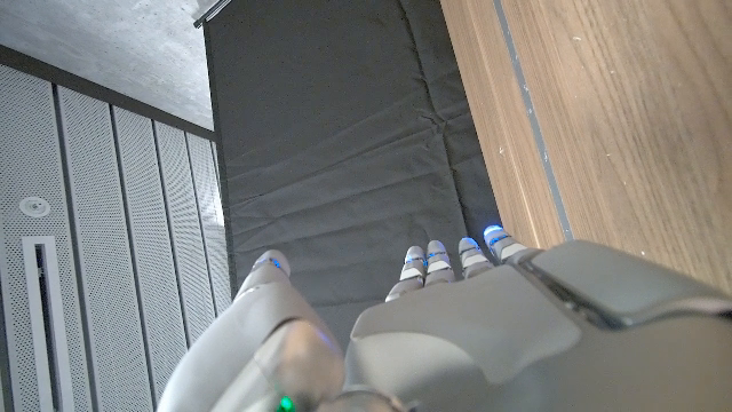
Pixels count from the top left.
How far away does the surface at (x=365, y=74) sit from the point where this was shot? Roughly 0.754m
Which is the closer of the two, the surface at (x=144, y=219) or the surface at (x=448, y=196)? The surface at (x=448, y=196)
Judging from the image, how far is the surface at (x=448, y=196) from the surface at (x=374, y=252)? Roughly 0.246m
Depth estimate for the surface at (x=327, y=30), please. Roughly 0.818m
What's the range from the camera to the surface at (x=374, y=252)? Roughly 0.720m
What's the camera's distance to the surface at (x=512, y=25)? Roughly 0.274m
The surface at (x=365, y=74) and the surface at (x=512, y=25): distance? Roughly 0.545m
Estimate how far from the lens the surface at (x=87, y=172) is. Roughly 1.139m
